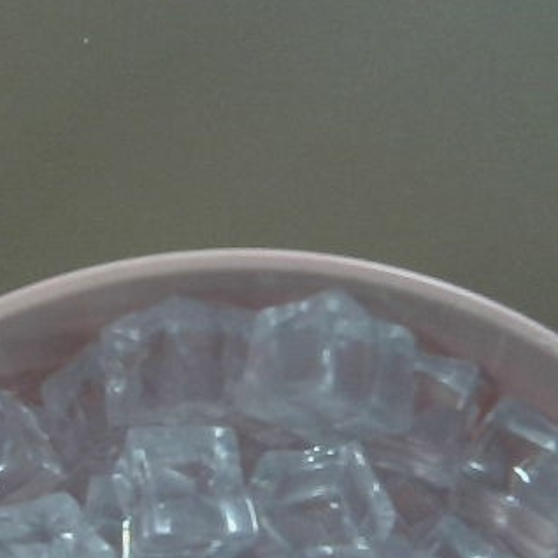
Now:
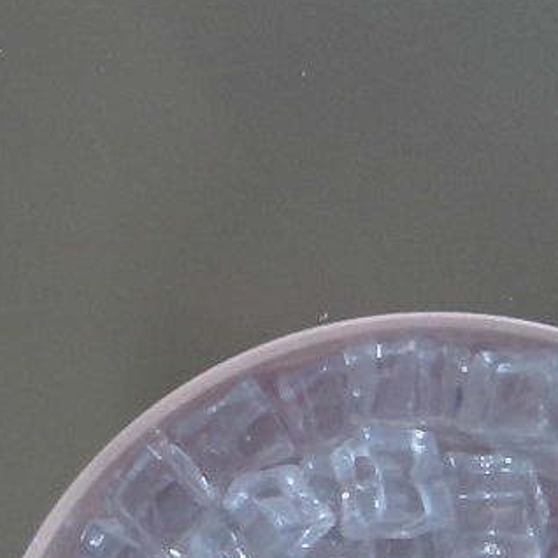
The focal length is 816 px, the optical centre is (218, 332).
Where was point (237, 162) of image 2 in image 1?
[16, 152]
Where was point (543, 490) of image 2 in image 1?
[382, 486]
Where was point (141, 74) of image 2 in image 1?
out of view
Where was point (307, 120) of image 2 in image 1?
[93, 96]
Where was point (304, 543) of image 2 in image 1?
out of view
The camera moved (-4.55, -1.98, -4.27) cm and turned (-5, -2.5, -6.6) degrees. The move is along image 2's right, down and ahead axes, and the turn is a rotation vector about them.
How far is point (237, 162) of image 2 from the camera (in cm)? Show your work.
Same point in image 1: (16, 152)
Lens distortion: small
Corrected for the turn = (16, 152) rotated by (5, 2.5, 6.6) degrees = (75, 57)
Parallax in x = 75 - 237 = -162 px
Pixels from centre = 75 - 218 = -143 px
Depth = (focal length · move right - pixels from centre · move ahead) / parallax = (816 · (-4.55) - (-143) · (-4.27)) / (-162) = (-3712.8 - 610.61) / (-162) = -4323.41 / (-162) = 26.7 cm
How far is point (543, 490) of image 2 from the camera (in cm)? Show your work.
Same point in image 1: (382, 486)
Lens distortion: small
Corrected for the turn = (382, 486) rotated by (5, 2.5, 6.6) degrees = (402, 434)
Parallax in x = 402 - 543 = -141 px
Pixels from centre = 402 - 218 = 184 px
Depth = (focal length · move right - pixels from centre · move ahead) / parallax = (816 · (-4.55) - 184 · (-4.27)) / (-141) = (-3712.8 - (-785.68)) / (-141) = -2927.12 / (-141) = 20.8 cm
